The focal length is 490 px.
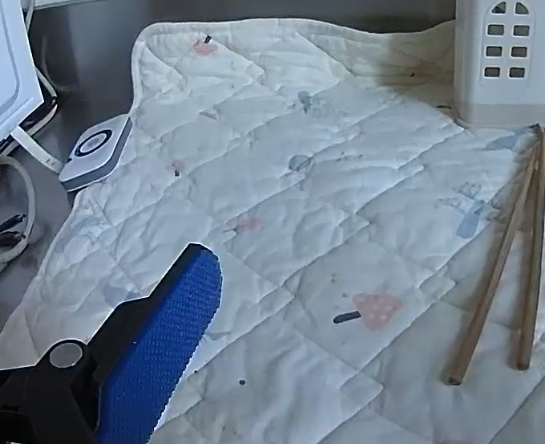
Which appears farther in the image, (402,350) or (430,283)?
(430,283)

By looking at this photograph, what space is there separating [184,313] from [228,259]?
21.6cm

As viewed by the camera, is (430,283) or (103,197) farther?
(103,197)

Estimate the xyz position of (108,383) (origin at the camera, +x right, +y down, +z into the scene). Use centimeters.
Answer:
(-2.9, 2.7, 7.7)

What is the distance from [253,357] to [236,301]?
0.141 ft

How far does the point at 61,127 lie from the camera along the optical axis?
21.25 inches

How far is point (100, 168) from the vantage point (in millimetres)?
408

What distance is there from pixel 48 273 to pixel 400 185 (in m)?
0.266

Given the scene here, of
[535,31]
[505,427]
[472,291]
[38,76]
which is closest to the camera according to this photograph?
[505,427]

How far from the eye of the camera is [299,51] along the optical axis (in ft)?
1.636

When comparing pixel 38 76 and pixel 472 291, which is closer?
pixel 472 291

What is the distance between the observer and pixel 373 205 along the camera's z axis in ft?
1.125

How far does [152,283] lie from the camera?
310mm

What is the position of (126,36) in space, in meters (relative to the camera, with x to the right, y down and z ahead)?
(-0.184, -0.204, 0.543)

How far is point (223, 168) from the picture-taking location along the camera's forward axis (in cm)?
40.7

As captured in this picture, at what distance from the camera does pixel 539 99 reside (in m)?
0.379

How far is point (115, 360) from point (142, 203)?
0.310m

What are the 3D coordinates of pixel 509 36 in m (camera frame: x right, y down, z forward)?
(0.192, -0.150, 0.351)

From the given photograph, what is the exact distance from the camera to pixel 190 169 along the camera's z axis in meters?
0.413

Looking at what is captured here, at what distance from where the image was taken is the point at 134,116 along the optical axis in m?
0.515

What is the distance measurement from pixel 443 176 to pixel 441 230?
65mm

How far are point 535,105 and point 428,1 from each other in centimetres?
16.6

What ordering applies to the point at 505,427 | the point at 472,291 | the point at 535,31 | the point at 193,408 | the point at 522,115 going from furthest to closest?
the point at 522,115 → the point at 535,31 → the point at 472,291 → the point at 193,408 → the point at 505,427
